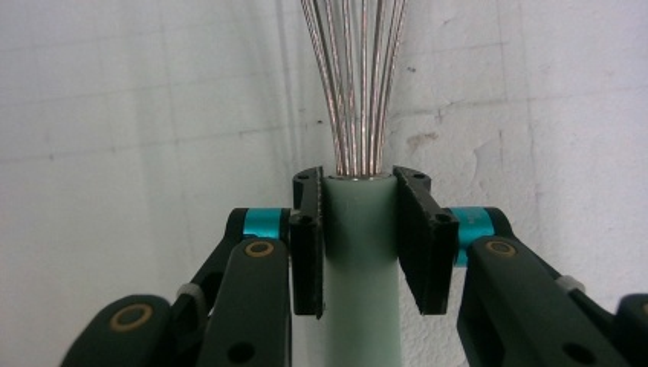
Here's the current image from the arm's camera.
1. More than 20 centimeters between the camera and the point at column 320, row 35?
no
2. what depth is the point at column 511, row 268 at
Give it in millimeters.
approximately 61 millimeters
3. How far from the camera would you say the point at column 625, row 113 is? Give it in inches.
approximately 4.6 inches
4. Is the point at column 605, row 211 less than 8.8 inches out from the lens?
yes
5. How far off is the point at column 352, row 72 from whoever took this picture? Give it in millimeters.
approximately 97 millimeters
